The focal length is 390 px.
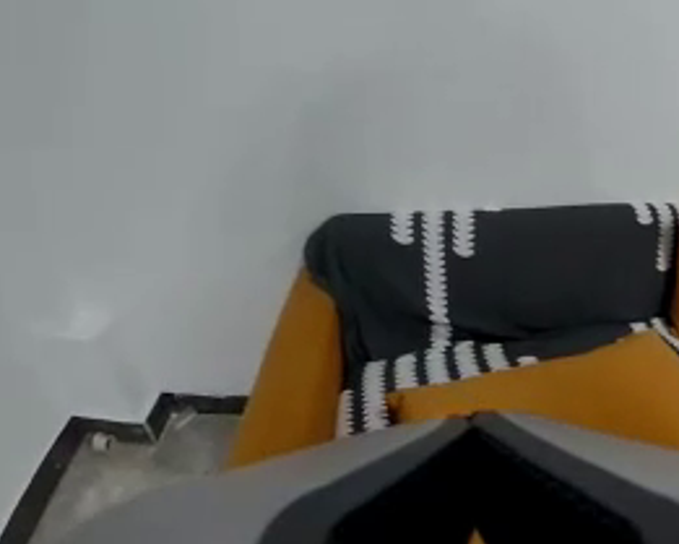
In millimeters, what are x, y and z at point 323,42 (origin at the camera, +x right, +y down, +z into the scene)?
(-46, -420, 663)

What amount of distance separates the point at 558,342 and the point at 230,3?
97.2 centimetres

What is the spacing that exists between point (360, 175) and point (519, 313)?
1.505ft

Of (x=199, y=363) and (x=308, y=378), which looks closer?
(x=308, y=378)

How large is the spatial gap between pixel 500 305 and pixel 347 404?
380mm

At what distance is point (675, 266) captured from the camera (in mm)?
734

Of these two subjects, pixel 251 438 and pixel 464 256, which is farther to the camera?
pixel 464 256

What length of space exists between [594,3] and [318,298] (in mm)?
819

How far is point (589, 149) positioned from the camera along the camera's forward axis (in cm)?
70.1

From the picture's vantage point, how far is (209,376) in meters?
1.046

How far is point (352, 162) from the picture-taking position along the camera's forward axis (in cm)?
76.4

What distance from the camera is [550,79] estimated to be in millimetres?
644

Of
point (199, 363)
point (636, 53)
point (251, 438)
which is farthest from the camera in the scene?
point (199, 363)

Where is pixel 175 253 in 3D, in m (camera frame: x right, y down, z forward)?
(-0.368, -0.035, 0.888)

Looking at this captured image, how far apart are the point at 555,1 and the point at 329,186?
0.594 m

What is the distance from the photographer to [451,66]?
658 mm

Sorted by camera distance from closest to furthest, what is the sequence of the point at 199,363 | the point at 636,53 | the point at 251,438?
the point at 251,438
the point at 636,53
the point at 199,363

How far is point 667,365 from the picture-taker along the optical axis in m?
0.504

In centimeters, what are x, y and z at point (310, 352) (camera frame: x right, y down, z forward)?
(-4.8, 13.1, 64.9)

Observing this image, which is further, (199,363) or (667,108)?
(199,363)

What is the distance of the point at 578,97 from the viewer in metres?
0.652

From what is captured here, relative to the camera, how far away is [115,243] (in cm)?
88.8

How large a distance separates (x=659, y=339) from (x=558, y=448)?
0.718 m
